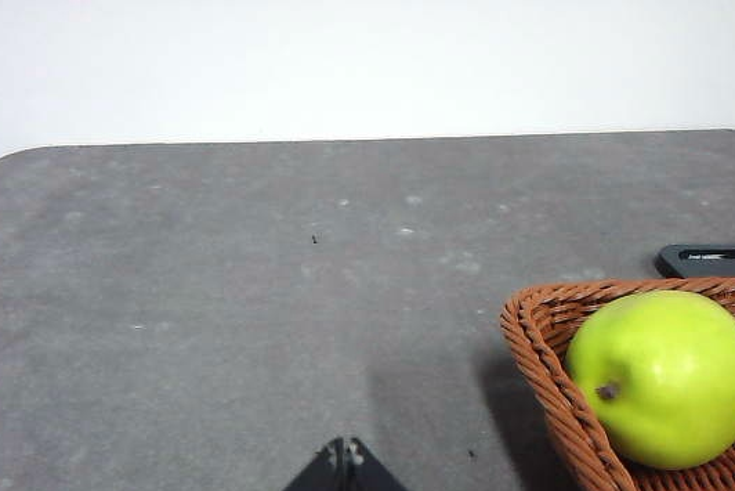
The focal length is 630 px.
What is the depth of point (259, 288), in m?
0.447
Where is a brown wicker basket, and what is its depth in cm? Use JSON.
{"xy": [583, 429], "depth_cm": 22.5}
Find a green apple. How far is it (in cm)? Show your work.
Location: (665, 376)
Edges: (620, 297), (721, 452)
Apparent size = √((721 − 620)² + (452 − 297)²) = 185 px
True size ≈ 7.2 cm
Depth = focal length × true size / apparent size = 630 × 7.2 / 185 = 24.5 cm
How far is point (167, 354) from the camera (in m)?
0.379
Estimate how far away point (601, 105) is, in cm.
75.1
